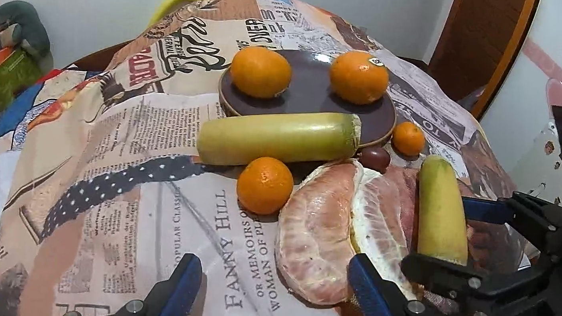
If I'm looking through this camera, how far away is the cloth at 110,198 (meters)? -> 0.148
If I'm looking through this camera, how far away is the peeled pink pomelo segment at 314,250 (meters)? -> 0.126
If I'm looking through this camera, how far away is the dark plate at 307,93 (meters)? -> 0.261
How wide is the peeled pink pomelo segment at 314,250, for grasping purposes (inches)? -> 1.6
